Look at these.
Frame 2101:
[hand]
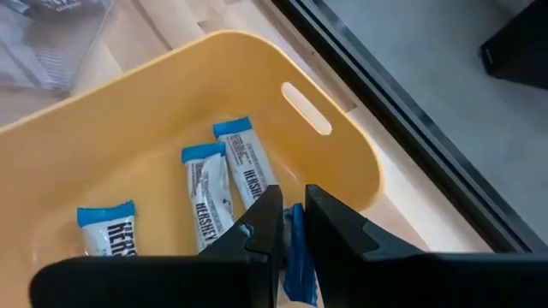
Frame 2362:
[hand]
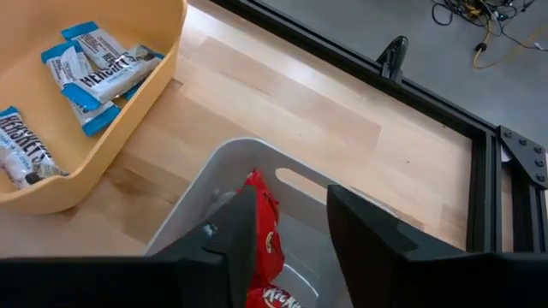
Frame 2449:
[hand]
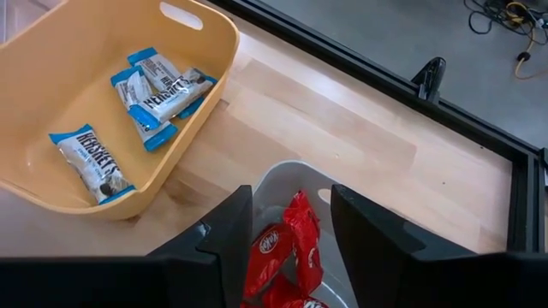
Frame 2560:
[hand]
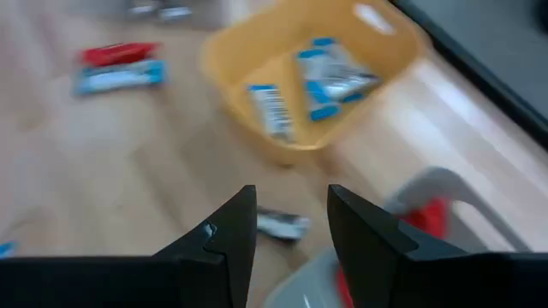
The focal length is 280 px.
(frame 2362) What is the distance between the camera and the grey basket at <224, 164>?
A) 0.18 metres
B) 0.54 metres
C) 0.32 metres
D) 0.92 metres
A
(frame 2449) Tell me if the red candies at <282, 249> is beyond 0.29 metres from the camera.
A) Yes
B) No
B
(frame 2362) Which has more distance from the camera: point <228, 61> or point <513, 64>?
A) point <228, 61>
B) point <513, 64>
B
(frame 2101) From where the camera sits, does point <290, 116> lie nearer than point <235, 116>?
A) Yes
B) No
A
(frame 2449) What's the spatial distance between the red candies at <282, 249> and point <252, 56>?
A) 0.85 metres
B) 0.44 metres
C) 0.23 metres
C
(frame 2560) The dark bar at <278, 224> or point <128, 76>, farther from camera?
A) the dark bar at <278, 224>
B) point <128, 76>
B
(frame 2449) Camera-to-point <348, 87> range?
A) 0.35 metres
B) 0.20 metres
A
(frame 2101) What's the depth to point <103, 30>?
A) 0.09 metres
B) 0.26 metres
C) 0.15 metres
B
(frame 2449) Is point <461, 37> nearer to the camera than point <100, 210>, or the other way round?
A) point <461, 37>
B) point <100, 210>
B
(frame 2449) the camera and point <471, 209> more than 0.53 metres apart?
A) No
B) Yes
A
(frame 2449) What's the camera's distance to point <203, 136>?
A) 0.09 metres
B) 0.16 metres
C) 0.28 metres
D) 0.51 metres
C
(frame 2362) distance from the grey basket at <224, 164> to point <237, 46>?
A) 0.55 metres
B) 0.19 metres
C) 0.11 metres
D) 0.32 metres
B
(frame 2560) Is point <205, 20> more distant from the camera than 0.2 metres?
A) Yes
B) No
A
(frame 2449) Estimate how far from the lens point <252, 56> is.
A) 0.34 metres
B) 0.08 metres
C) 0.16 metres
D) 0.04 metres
A
